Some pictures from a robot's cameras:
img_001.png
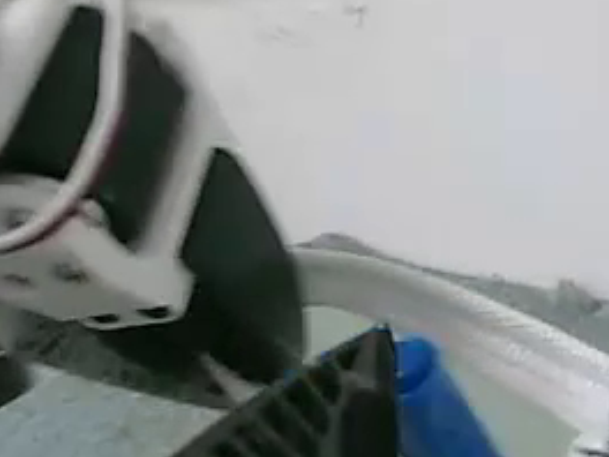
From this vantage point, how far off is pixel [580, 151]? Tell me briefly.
Pixel [580, 151] lies at roughly 575 mm from the camera.
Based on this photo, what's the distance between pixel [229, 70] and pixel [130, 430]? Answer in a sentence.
The segment joining pixel [229, 70] and pixel [130, 430] has a length of 297 mm.
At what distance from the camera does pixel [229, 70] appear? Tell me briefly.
The distance from the camera to pixel [229, 70] is 803 mm.
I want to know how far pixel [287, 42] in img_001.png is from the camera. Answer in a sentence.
The image puts pixel [287, 42] in img_001.png at a depth of 737 mm.
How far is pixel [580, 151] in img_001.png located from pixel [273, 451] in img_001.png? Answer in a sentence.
The 3D distance between pixel [580, 151] in img_001.png and pixel [273, 451] in img_001.png comes to 500 mm.
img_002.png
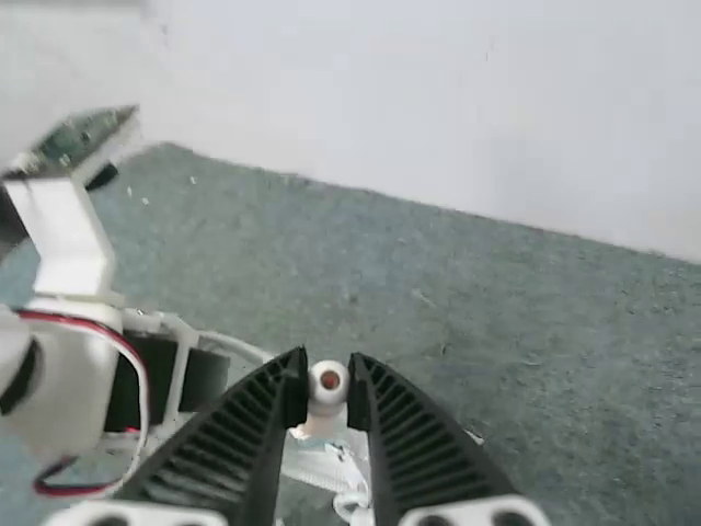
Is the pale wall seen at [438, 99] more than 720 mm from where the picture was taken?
no
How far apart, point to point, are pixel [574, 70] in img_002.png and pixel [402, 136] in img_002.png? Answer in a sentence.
The distance from pixel [574, 70] in img_002.png to pixel [402, 136] in img_002.png is 178 mm.
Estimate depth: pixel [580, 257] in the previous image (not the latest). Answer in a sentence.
The distance from the camera to pixel [580, 257] in the previous image (not the latest) is 609 mm.
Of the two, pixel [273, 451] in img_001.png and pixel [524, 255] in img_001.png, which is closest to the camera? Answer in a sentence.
Comparing pixel [273, 451] in img_001.png and pixel [524, 255] in img_001.png, the smaller distance from the camera belongs to pixel [273, 451] in img_001.png.
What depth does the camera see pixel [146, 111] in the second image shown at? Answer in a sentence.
The camera is separated from pixel [146, 111] in the second image shown by 691 mm.
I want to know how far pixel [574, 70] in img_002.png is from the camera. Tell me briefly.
The depth of pixel [574, 70] in img_002.png is 393 mm.
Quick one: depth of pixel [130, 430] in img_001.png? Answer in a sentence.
Along the camera's viewing axis, pixel [130, 430] in img_001.png is 621 mm out.
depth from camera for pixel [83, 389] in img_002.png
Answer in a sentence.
The z-distance from the camera to pixel [83, 389] in img_002.png is 155 mm.
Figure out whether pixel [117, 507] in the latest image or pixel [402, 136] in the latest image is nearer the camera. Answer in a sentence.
Of pixel [402, 136] in the latest image and pixel [117, 507] in the latest image, nearest the camera position is pixel [117, 507] in the latest image.
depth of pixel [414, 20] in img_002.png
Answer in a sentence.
The range from the camera to pixel [414, 20] in img_002.png is 424 mm.
